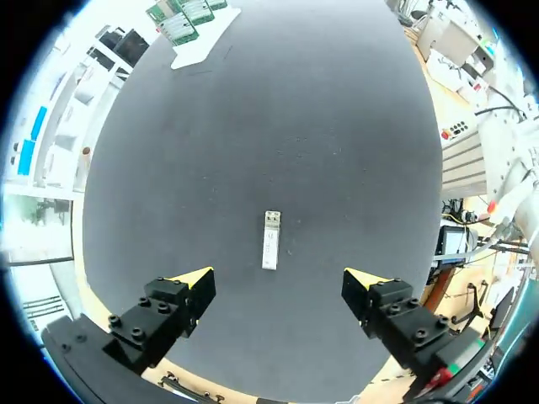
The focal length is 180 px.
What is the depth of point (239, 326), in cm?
16.5
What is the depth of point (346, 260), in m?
0.160
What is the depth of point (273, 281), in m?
0.166
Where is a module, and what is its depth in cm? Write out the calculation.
Position in the image: (269, 240)
Edges: (269, 268), (273, 210)
Size in the image = sqrt((273 - 269)^2 + (268 - 210)^2) = 58 px
Actual size: about 5.7 cm
Depth = focal length * actual size / size in the image = 180 * 5.7 / 58 = 17.7 cm
